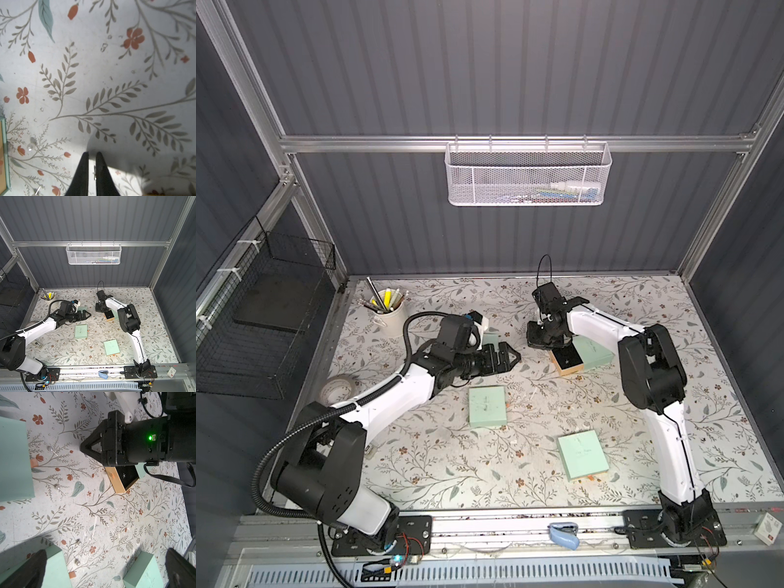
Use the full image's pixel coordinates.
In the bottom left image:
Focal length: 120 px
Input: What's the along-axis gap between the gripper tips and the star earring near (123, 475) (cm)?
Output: Approx. 19.3 cm.
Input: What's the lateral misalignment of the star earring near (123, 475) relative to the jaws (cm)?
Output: I'd say 4.2 cm right.
